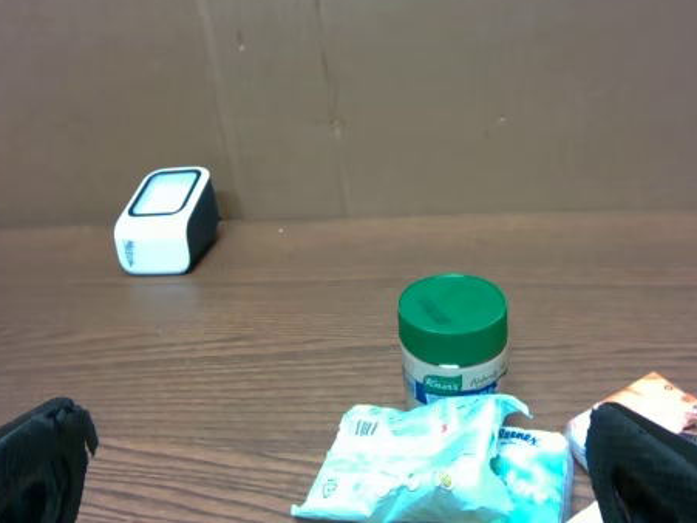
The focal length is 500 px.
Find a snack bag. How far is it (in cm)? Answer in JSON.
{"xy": [405, 471], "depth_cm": 25.7}
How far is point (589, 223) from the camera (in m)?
0.55
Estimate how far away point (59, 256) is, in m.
0.66
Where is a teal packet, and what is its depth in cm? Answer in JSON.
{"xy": [532, 466], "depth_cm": 25.7}
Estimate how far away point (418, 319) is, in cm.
29.3
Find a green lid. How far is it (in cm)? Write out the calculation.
Position in the image: (453, 305)
Endpoints: (399, 320), (506, 320)
Span in pixels = 506 - 399 = 107 px
Real span: about 6.0 cm
Distance from the camera = focal length * real span / span in pixels = 500 * 6.0 / 107 = 28.0 cm
